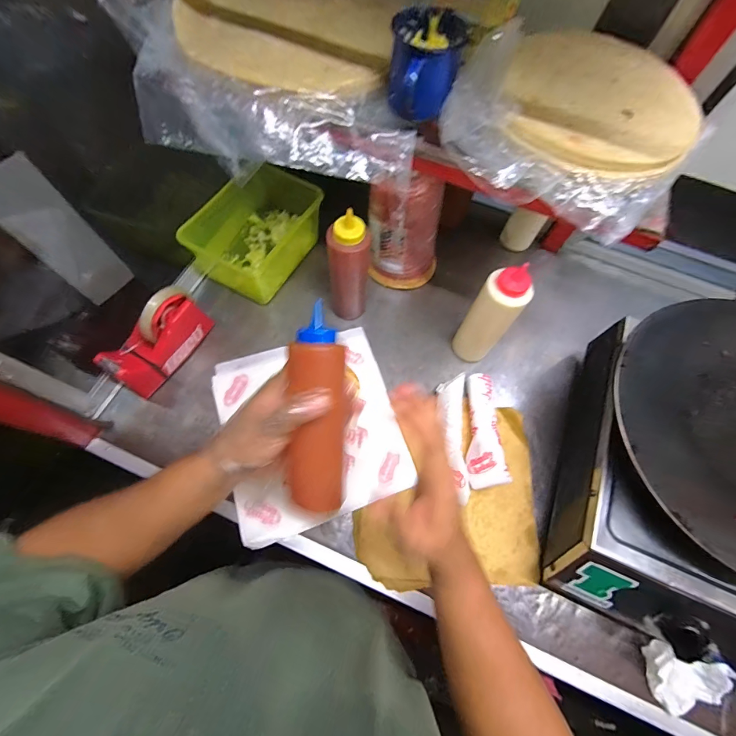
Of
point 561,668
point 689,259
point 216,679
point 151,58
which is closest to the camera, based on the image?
point 216,679

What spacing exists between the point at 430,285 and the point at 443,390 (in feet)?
0.707

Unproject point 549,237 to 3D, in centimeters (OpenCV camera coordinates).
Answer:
(35.7, -25.7, 68.4)

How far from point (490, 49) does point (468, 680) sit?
606 millimetres

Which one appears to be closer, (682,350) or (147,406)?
(682,350)

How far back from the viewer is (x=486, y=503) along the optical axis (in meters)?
0.503

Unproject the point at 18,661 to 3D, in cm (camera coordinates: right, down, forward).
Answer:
(-19.5, 16.4, 19.5)

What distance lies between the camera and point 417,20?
0.354m

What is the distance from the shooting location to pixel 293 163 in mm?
378

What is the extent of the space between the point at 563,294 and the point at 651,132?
348mm

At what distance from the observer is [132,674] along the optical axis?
0.203 metres

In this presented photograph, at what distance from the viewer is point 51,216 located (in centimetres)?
66.5

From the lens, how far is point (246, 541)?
46.6 cm

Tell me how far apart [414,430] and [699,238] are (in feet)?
2.428

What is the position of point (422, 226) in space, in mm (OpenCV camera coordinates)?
(83, -216, 533)

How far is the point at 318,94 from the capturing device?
36.3 cm

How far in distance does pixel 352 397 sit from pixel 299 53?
14.80 inches

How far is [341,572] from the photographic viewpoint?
478 mm

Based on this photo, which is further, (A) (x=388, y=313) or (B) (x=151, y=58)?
(A) (x=388, y=313)

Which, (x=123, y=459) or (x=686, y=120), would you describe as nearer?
(x=686, y=120)

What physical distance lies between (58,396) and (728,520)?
822mm

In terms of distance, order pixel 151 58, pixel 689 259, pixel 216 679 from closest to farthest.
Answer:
1. pixel 216 679
2. pixel 151 58
3. pixel 689 259

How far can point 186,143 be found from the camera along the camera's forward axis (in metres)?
0.390
